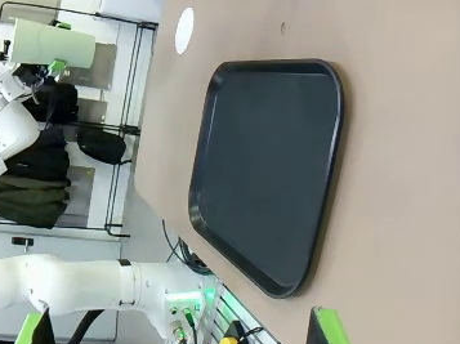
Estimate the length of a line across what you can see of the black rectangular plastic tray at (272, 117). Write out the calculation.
Real size ≈ 26.5 cm
Edges: (245, 273), (283, 60)
Size in pixels = √((283 - 245)² + (273 - 60)²) = 216 px
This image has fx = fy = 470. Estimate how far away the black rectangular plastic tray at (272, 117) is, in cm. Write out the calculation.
Depth = focal length × real size / size in pixels = 470 × 26.5 / 216 = 57.7 cm
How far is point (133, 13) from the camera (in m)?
3.983
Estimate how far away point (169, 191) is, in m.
0.910
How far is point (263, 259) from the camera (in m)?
0.554
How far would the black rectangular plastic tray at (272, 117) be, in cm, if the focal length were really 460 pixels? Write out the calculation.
Depth = focal length × real size / size in pixels = 460 × 26.5 / 216 = 56.4 cm
